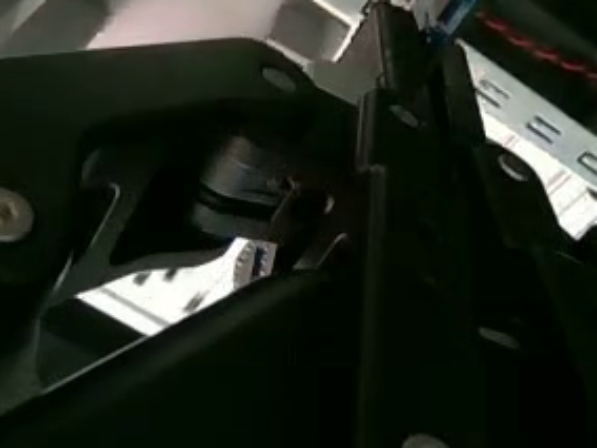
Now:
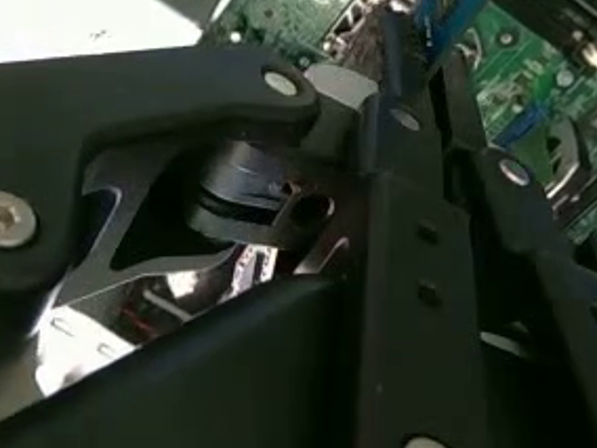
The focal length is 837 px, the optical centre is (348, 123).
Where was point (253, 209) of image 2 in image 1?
moved
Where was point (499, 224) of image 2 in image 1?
on the gripper
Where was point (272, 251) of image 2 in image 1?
moved
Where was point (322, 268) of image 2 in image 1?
on the gripper
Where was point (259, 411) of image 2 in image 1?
on the gripper
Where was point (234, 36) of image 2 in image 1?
out of view
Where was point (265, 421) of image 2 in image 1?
on the gripper
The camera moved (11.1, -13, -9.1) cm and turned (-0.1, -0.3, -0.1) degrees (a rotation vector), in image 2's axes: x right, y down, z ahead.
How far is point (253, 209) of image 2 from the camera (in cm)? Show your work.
Match in image 1: it moved, so can't triangulate
Estimated depth ≈ 11.5 cm
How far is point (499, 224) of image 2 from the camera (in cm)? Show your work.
Match in image 1: it moves with the camera, so can't triangulate
Estimated depth ≈ 11.4 cm
